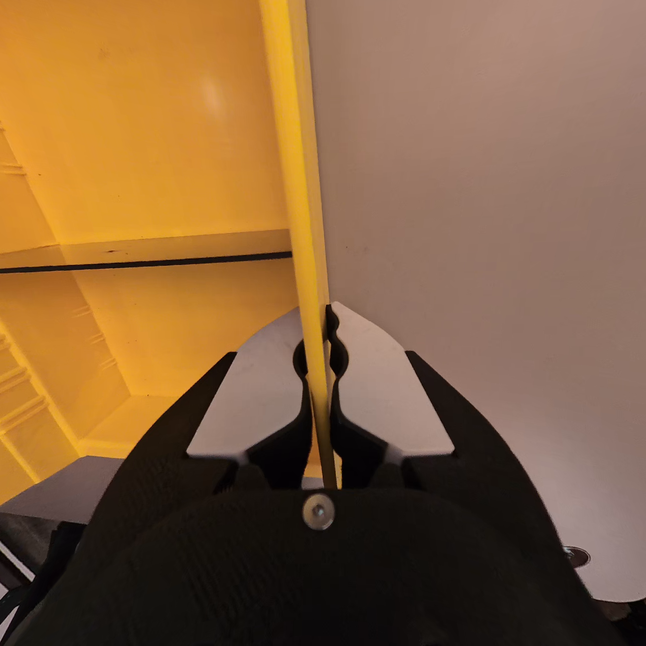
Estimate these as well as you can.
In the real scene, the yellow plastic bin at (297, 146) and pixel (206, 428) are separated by 7 cm, point to point.
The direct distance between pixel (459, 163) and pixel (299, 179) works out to 10 cm.
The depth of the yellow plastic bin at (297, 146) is 7 cm.
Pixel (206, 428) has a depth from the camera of 7 cm.
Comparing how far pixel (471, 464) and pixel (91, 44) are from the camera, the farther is pixel (91, 44).
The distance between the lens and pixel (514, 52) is 11 cm.
